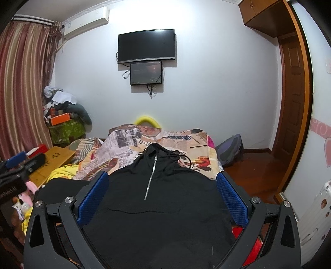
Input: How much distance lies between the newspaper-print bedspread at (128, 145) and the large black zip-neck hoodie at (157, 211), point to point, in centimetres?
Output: ~54.3 centimetres.
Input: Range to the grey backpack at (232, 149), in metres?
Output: ~1.386 metres.
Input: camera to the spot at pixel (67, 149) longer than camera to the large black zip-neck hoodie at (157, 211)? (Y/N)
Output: Y.
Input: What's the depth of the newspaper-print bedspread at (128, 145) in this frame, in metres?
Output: ~0.800 metres.
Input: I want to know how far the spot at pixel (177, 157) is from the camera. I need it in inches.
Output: ~24.0 inches.
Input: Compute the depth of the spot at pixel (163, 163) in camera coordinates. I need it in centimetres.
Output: ~52.9 centimetres.
